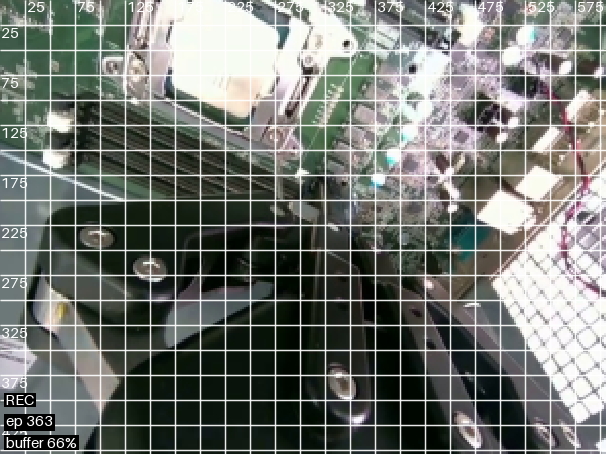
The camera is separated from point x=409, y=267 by 9 inches.
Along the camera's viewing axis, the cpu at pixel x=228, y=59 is 7 inches out.
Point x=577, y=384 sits 5 inches from the camera.
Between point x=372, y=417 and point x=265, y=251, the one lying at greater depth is point x=265, y=251.
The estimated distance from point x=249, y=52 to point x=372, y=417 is 6 inches.
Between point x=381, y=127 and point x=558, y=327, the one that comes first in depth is point x=558, y=327.
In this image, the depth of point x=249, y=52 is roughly 7 inches.
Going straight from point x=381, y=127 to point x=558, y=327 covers 5 inches.
